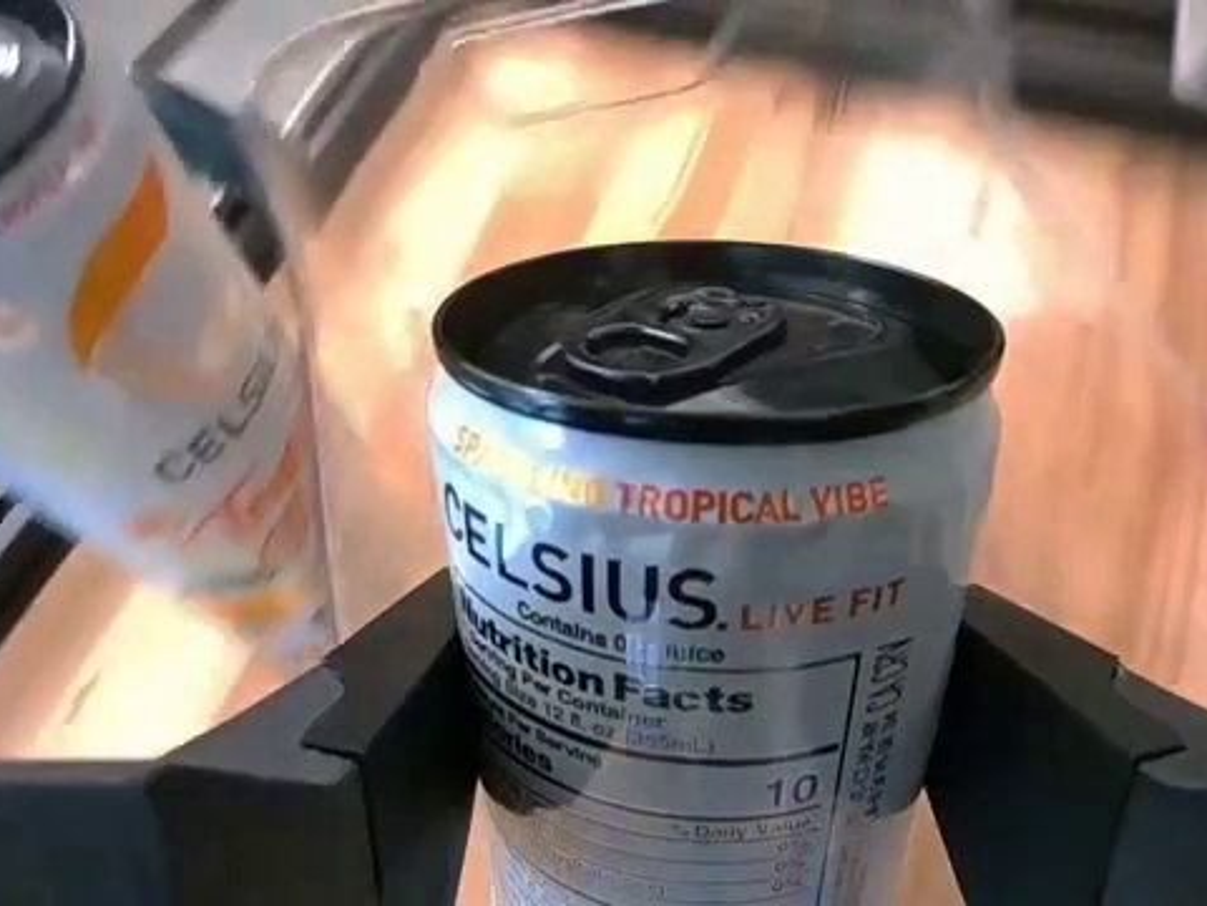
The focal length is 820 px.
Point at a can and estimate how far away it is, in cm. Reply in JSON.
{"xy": [717, 424], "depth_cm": 5.9}
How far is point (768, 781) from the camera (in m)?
0.071
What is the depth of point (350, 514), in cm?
24.4
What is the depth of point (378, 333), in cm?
27.6
